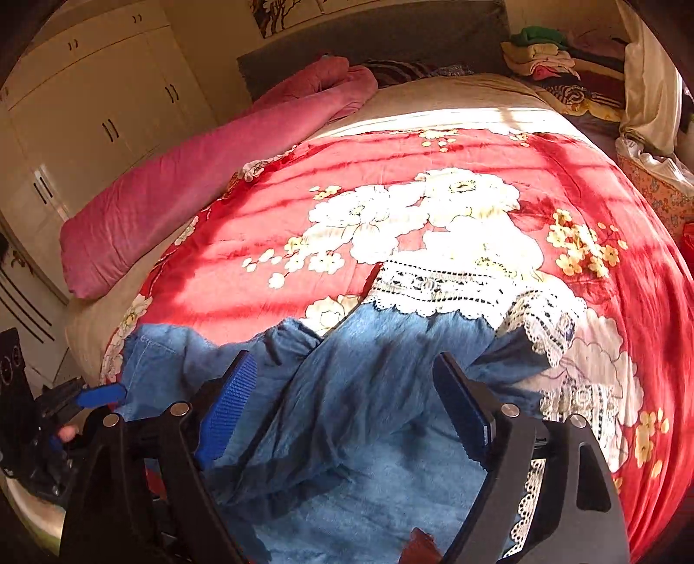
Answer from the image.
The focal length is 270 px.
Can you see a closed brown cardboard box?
No.
Which one is deeper in the image, point (246, 254) or point (400, 374)? Answer in a sentence.
The farther one is point (246, 254).
Measure the straight-line distance from point (541, 277) to point (354, 353). Tell me briefly.
Roughly 19.1 centimetres.
